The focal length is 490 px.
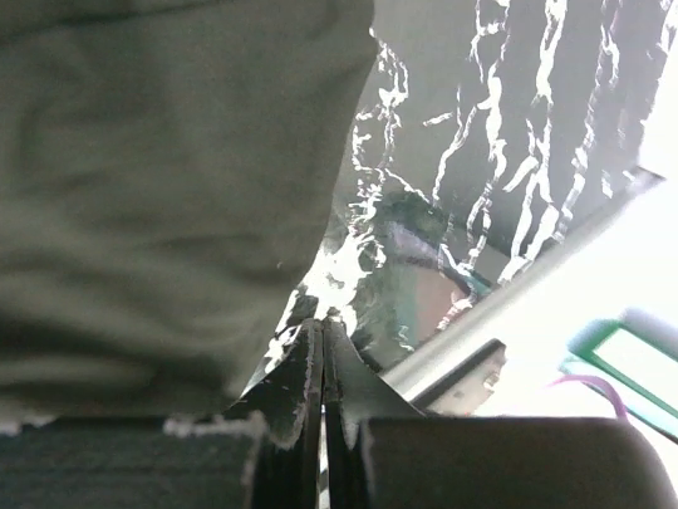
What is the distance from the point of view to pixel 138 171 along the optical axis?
5.31 inches

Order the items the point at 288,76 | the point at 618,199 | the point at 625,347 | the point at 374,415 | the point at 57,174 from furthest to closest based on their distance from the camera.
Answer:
the point at 625,347
the point at 618,199
the point at 288,76
the point at 57,174
the point at 374,415

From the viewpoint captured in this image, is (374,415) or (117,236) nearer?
(374,415)

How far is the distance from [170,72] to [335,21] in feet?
0.164

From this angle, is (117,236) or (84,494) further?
(117,236)

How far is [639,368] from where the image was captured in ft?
1.495

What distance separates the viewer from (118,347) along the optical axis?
0.495 feet

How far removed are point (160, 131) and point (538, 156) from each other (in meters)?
0.198

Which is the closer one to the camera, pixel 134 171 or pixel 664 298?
pixel 134 171

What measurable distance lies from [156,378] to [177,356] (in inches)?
0.41

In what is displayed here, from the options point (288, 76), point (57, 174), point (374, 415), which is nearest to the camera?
point (374, 415)

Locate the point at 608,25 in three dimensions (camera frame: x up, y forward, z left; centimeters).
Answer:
(10.8, 23.7, -12.8)

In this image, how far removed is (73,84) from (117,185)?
0.091ft

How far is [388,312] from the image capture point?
249 millimetres

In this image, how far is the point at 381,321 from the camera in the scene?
249 millimetres

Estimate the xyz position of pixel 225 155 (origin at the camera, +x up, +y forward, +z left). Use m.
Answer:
(0.030, 0.147, 0.034)

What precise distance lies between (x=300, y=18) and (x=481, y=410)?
0.320 meters

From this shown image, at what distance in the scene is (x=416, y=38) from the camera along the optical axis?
0.171m

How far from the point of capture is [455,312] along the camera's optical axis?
0.293 metres

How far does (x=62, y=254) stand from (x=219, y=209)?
4.5cm

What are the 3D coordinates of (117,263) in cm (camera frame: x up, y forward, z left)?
(-0.3, 14.1, 6.4)

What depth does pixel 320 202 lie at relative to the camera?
0.170 metres

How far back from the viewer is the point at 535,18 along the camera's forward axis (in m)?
0.203
